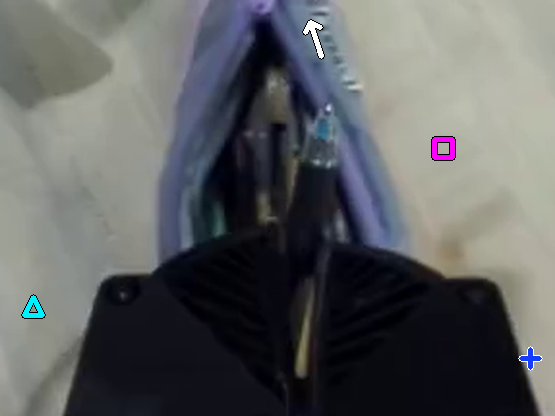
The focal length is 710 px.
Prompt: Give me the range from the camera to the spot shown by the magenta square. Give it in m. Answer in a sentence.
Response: The distance between the camera and the spot shown by the magenta square comes out to 0.345 m.

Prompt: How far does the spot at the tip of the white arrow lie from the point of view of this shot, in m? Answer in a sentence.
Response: The spot at the tip of the white arrow has a depth from the camera of 0.262 m.

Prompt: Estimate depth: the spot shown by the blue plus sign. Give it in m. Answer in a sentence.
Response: Judging by eye, the spot shown by the blue plus sign is 0.338 m from the camera.

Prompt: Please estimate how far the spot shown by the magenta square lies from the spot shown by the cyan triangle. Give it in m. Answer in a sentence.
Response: The actual distance between the spot shown by the magenta square and the spot shown by the cyan triangle is close to 0.210 m.

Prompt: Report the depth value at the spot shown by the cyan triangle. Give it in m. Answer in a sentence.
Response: The depth at the spot shown by the cyan triangle is 0.337 m.

